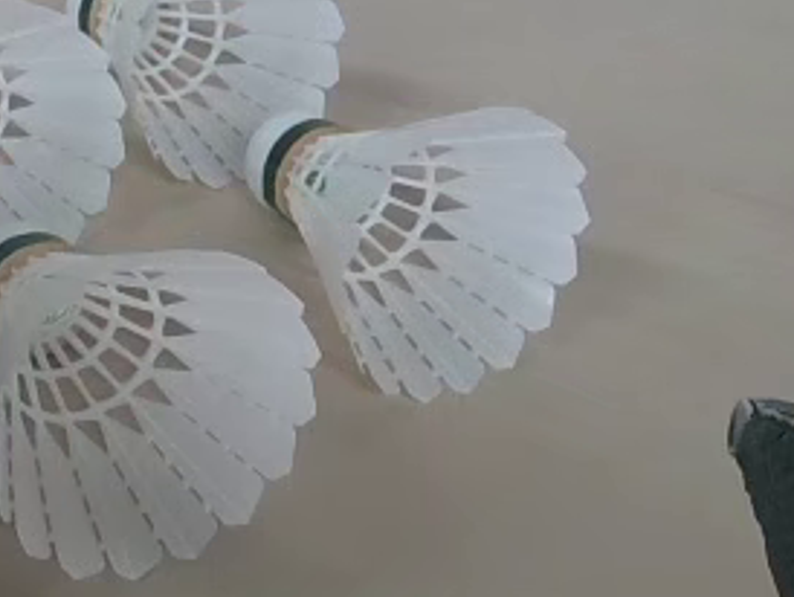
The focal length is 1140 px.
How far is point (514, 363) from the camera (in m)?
0.227
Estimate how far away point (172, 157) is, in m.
0.279
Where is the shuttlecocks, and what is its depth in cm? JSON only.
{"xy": [146, 395], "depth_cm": 19.7}
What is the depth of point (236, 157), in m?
0.283
